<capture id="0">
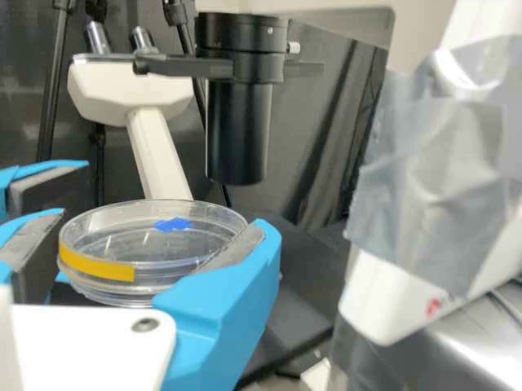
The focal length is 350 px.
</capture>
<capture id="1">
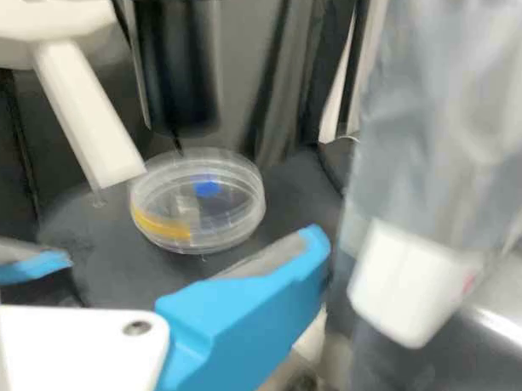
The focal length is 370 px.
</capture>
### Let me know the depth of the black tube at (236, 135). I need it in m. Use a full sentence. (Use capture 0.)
The camera sees the black tube at (236, 135) at a depth of 0.239 m.

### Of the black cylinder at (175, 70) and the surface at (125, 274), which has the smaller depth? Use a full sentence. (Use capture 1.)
In the comparison between the black cylinder at (175, 70) and the surface at (125, 274), the closer to the camera is the black cylinder at (175, 70).

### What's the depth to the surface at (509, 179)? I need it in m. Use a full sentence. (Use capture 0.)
The z-distance from the camera to the surface at (509, 179) is 0.107 m.

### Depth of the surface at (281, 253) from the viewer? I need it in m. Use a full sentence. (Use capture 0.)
Relative to the camera, the surface at (281, 253) sits at a depth of 0.319 m.

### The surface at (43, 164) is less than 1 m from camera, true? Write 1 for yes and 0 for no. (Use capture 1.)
1

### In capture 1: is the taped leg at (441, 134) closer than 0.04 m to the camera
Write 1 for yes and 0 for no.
0

